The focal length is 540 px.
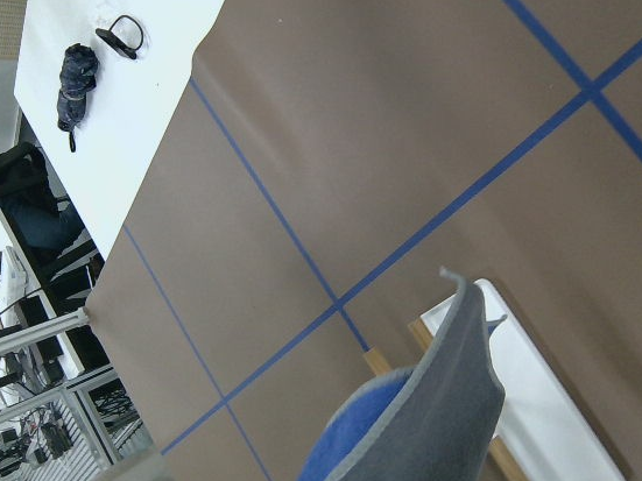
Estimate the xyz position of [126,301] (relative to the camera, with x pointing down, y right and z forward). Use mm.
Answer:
(131, -420, 1182)

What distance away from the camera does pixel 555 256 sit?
492mm

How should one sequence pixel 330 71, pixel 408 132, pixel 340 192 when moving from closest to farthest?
pixel 408 132 → pixel 330 71 → pixel 340 192

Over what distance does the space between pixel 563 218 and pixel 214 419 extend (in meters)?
0.800

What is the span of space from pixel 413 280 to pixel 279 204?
22.7cm

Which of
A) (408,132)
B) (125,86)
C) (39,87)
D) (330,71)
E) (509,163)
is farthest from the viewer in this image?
(39,87)

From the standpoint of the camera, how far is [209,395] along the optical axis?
40.97 inches

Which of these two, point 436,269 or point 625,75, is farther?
point 436,269

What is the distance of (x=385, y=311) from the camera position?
25.98 inches

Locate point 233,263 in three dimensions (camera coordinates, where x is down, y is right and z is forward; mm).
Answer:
(37, -138, 858)

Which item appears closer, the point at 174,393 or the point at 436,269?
the point at 436,269

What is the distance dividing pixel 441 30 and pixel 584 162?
182 millimetres

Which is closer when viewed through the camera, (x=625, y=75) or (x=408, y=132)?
(x=625, y=75)

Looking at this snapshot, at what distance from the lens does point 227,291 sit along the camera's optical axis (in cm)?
89.4

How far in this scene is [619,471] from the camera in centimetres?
50.3

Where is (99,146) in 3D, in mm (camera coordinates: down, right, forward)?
(-223, -523, 1294)

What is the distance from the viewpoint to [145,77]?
1.077 metres

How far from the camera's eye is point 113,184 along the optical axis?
1.302 metres

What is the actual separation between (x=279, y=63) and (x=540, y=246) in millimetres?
380

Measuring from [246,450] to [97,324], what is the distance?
563 mm

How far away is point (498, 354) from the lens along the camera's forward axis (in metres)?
0.564

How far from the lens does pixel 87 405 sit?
74.30 inches

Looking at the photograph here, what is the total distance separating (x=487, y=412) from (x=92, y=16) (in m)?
1.198
